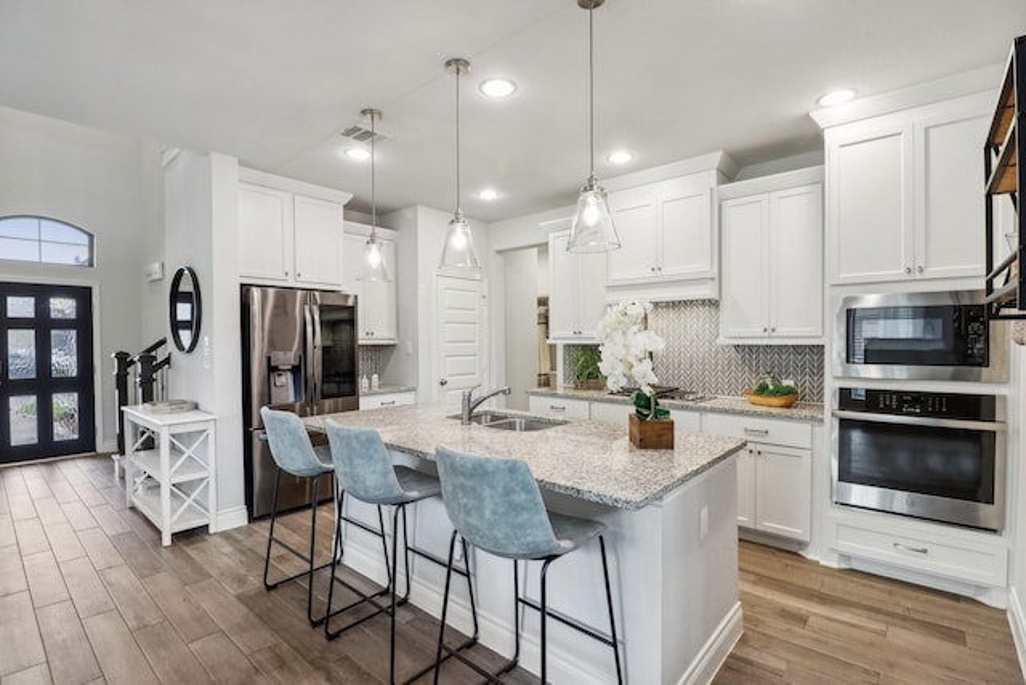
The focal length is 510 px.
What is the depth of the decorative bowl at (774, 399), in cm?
341.6
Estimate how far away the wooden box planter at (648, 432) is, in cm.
211.1
